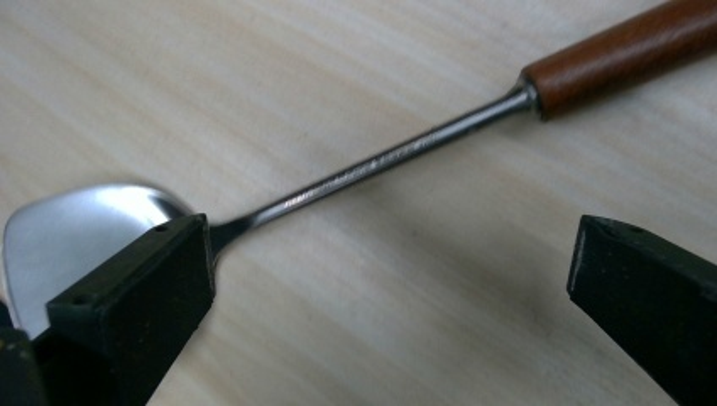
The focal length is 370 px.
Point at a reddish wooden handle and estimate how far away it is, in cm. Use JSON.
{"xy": [660, 39], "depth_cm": 9.6}
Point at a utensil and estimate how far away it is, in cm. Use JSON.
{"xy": [66, 232], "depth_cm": 18.0}
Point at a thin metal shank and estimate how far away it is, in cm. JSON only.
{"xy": [518, 100], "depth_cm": 10.9}
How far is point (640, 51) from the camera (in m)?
0.10
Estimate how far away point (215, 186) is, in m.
0.15
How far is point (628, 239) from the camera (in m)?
0.07
